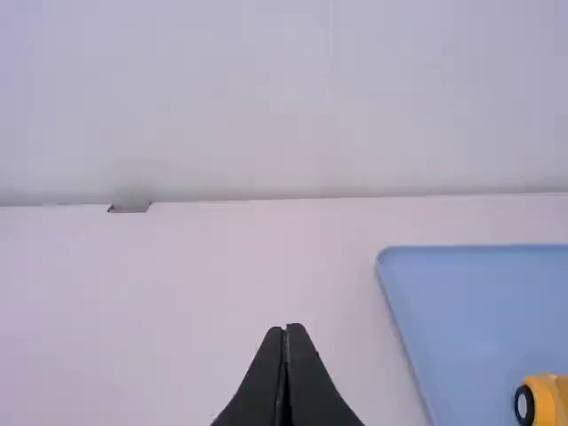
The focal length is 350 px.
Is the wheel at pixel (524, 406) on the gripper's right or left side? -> right
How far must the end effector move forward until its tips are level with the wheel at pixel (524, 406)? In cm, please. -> 10.5 centimetres
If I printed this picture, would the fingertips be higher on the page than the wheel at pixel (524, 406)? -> yes
